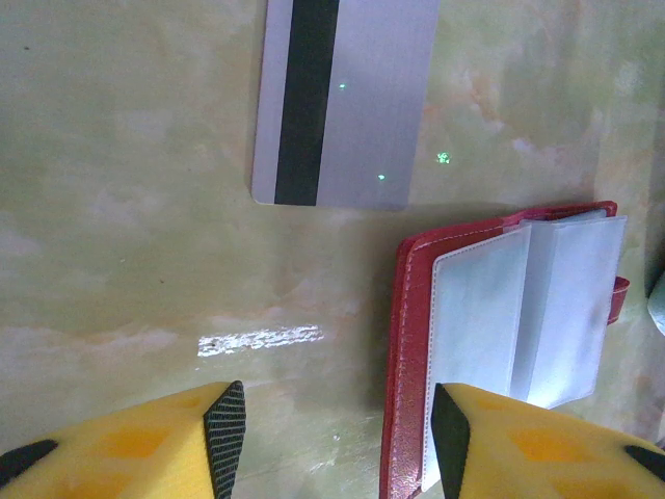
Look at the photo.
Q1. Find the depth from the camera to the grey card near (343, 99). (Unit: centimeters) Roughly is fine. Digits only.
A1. 11

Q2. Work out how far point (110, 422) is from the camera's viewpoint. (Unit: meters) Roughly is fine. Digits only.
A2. 0.07

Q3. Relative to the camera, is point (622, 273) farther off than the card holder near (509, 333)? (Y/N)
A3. Y.

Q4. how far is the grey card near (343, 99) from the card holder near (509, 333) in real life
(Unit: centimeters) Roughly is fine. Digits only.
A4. 12

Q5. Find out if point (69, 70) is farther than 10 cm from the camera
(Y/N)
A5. N.

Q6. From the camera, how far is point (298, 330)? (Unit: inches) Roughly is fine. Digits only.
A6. 5

